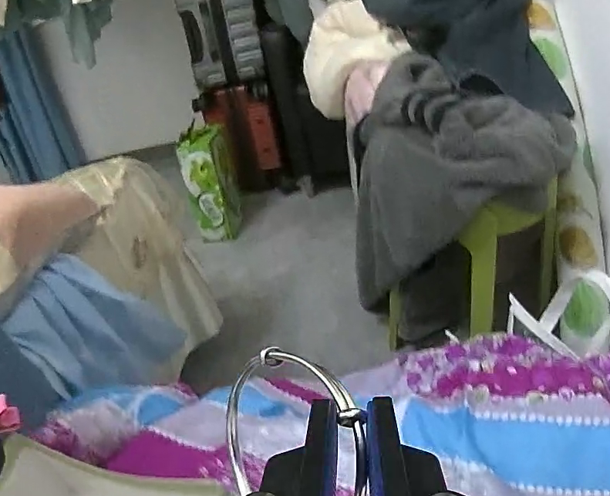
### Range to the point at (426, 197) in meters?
0.69

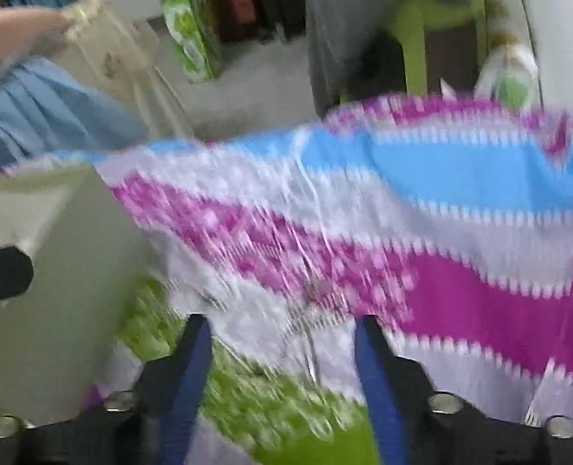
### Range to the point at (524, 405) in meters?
0.19

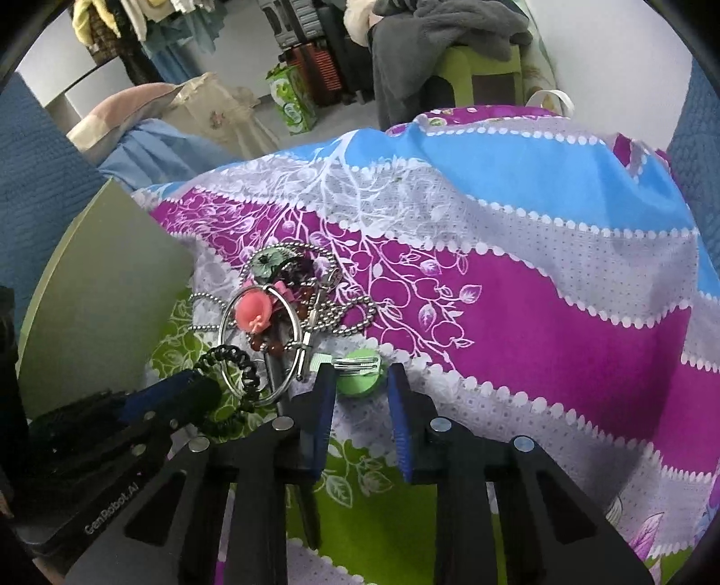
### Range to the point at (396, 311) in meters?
0.14

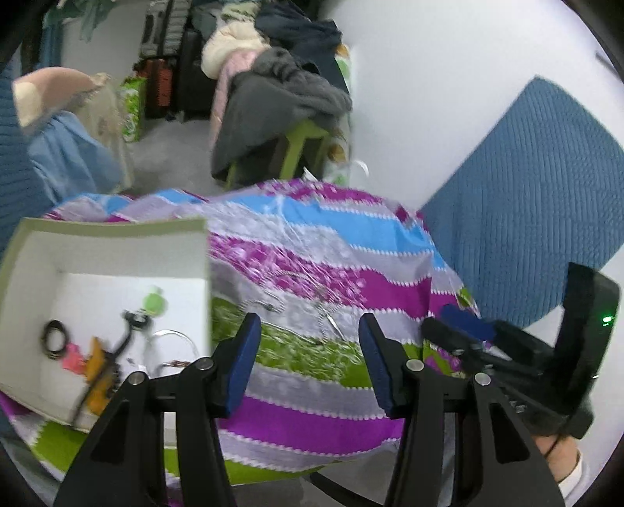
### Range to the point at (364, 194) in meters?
0.45

